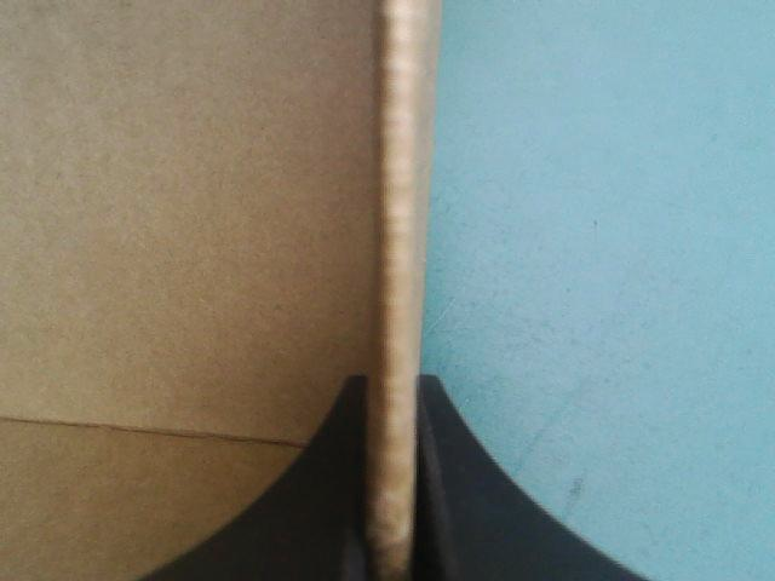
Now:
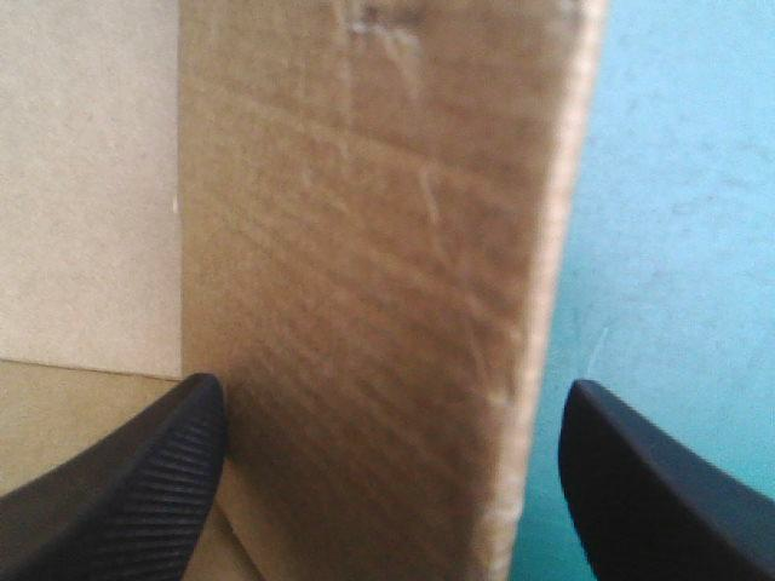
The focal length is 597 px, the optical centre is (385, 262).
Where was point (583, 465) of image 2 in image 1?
on the gripper
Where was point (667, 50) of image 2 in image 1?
[514, 272]
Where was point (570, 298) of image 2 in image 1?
[452, 380]
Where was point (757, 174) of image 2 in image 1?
[548, 338]
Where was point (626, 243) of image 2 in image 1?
[483, 358]
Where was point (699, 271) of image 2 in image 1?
[516, 380]
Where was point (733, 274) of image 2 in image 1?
[532, 385]
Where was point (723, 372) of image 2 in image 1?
[522, 438]
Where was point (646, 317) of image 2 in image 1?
[487, 399]
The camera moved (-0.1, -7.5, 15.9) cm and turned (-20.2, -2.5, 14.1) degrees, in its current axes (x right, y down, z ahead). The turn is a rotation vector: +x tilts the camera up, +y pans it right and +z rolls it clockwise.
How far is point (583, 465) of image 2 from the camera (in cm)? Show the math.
Match in image 1: it moves with the camera, so can't triangulate
Depth by eye ≈ 10.9 cm
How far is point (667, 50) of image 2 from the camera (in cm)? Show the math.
Match in image 1: (514, 272)
Lens distortion: small
With the camera's turn undone = (514, 272) rotated by (20.2, 2.5, -14.1) degrees = (523, 16)
Shift in x = 523 − 667 = -144 px
Pixels from centre = 523 − 385 = 138 px
Depth = (focal length × move right − pixels from centre × move ahead) ÷ shift = (597 × (-0.1) − 138 × 15.9) ÷ (-144) = (-59.7 − 2194.2) ÷ (-144) = -2253.9 ÷ (-144) = 15.7 cm
